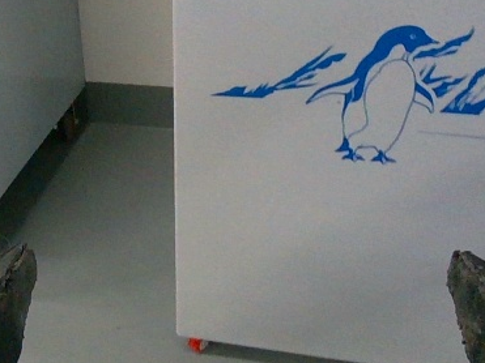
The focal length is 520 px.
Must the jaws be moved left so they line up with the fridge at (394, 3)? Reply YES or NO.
NO

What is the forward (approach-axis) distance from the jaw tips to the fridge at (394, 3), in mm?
294

